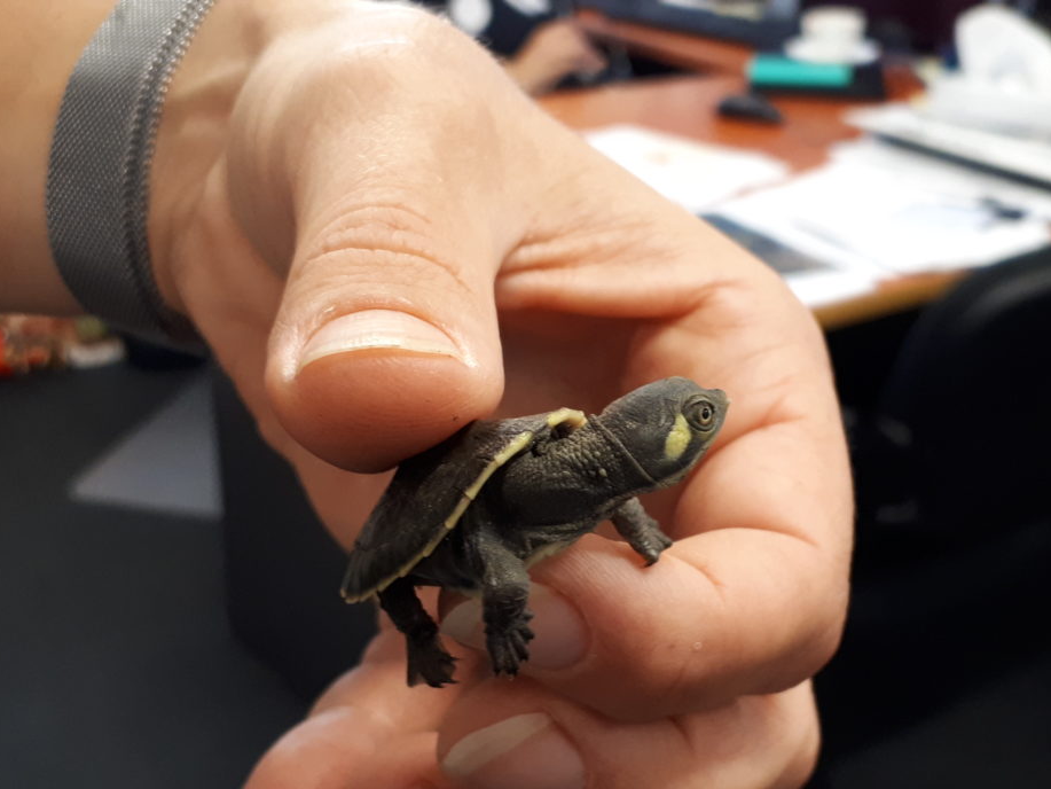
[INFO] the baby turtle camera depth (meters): 0.14
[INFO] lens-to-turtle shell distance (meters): 0.13
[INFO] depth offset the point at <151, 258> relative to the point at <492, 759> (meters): 0.04
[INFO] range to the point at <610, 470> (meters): 0.14
